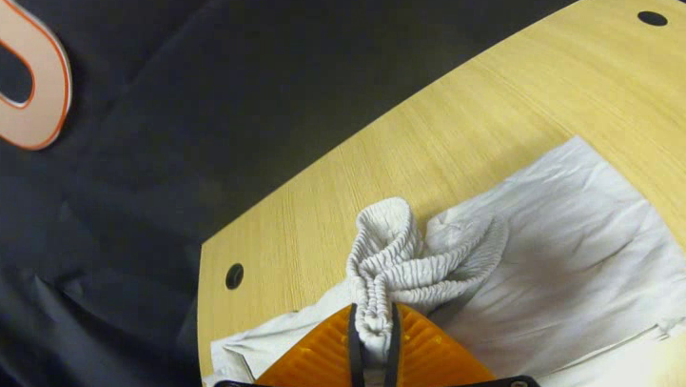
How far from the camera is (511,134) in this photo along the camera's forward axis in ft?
1.108

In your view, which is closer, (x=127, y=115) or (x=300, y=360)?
(x=300, y=360)

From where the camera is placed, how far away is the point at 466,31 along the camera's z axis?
0.400 meters

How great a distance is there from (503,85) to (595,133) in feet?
0.565

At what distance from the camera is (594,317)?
166 mm

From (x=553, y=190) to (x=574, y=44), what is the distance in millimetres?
318

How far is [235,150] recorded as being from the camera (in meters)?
0.506

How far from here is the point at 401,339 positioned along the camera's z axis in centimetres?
10.7

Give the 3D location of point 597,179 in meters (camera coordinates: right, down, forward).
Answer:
(0.259, -0.012, 0.233)

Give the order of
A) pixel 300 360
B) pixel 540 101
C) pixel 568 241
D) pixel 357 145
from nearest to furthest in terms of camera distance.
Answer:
pixel 300 360 → pixel 568 241 → pixel 540 101 → pixel 357 145

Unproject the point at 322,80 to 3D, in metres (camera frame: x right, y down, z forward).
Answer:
(-0.034, -0.193, 0.435)

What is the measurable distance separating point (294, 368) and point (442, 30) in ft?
1.631

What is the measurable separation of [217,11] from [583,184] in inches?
19.12

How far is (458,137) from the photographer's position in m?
0.390

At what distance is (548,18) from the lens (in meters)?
0.385

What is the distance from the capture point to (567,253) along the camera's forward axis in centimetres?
21.8

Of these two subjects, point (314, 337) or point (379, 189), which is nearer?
point (314, 337)

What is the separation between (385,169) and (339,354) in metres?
0.368

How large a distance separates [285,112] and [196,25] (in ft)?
0.705

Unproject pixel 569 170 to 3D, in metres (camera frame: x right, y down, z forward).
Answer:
(0.239, -0.025, 0.259)

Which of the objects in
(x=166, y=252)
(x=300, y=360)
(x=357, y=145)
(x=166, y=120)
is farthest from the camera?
(x=166, y=252)

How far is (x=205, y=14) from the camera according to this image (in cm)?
29.9

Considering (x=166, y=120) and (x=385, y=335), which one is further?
(x=166, y=120)
